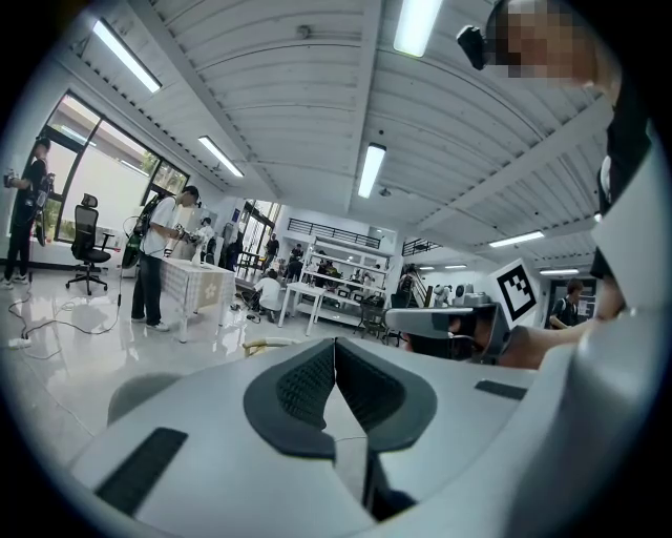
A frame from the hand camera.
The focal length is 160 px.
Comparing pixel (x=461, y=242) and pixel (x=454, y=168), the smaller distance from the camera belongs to pixel (x=454, y=168).
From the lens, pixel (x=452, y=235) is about 369 centimetres away.
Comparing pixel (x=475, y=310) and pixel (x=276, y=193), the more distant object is pixel (x=276, y=193).
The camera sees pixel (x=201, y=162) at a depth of 277 centimetres.
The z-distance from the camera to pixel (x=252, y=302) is 281 centimetres.
